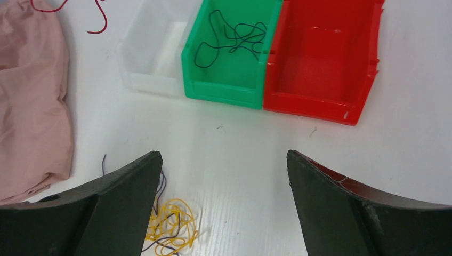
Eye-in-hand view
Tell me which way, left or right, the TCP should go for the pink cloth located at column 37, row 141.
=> left
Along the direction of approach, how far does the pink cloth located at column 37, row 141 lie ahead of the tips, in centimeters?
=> 16.8 cm
